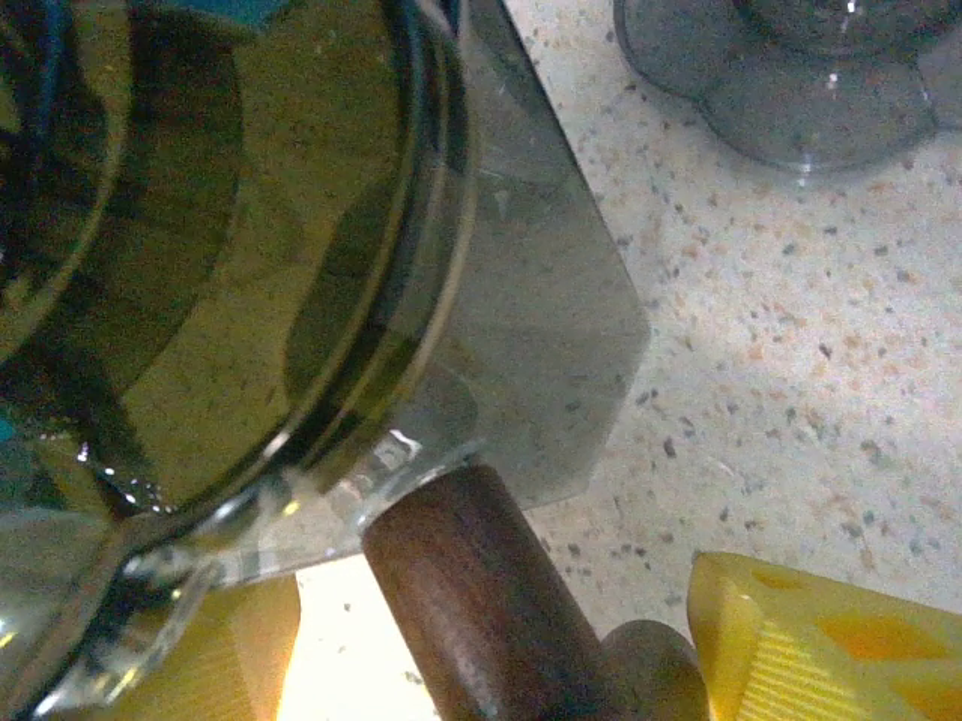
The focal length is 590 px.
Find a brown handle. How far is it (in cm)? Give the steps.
Position in the image: (499, 637)
Opposite edges: (410, 650), (561, 579)
Size in pixels = sqrt((561 - 410)^2 + (650 - 579)^2) = 167 px
Actual size ≈ 1.8 cm
Depth = focal length * actual size / size in pixels = 590 * 1.8 / 167 = 6.4 cm
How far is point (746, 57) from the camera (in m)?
0.12
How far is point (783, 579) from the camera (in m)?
0.08
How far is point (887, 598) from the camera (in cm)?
7.3
